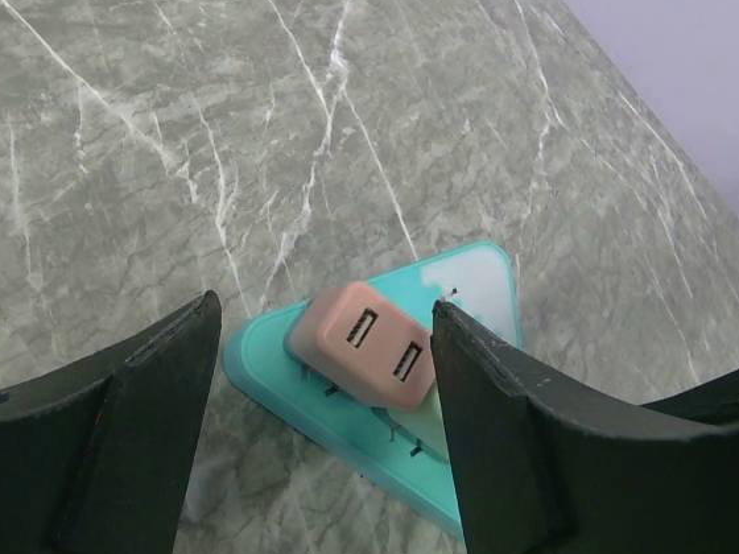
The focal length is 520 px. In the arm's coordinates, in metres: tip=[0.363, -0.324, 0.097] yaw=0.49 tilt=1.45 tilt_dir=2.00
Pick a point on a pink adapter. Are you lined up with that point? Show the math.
Pink adapter: at (354, 337)
Spot straight below the gripper: (300, 330)
Error right in the picture: about 0.012 m
Error up in the picture: about -0.004 m
Picture right, in the arm's axes = (cos(yaw), sin(yaw)) = (cos(0.49), sin(0.49)) = (0.882, 0.471)
Picture up, in the arm's axes = (-sin(yaw), cos(yaw)) = (-0.471, 0.882)
Move = error right * picture right + error up * picture up = 0.012 * (0.882, 0.471) + (-0.004) * (-0.471, 0.882) = (0.012, 0.002) m
New position = tip + move = (0.363, -0.324) + (0.012, 0.002) = (0.375, -0.322) m
Length of the move = sqrt(0.012^2 + 0.002^2) = 0.012 m
Lined up (within 0.02 m)? 0.012 < 0.02, so yes
